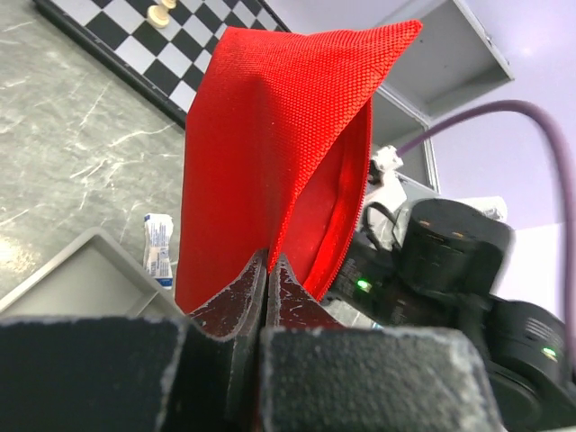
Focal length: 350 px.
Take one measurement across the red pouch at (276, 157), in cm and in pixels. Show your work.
Physical size ~ 9.1 cm
Opposite edges: (187, 128), (363, 187)
Size in pixels = sqrt((363 - 187)**2 + (187 - 128)**2) = 186 px
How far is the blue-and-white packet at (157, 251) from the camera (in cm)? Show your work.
Physical size ~ 2.4 cm
Opposite edges: (145, 251), (168, 251)
Size in pixels = 168 - 145 = 23 px
Distance from the camera = focal length * physical size / size in pixels = 350 * 2.4 / 23 = 36.5 cm
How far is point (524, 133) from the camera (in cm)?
71.5
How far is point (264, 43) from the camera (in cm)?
14.4
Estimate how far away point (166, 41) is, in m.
0.440
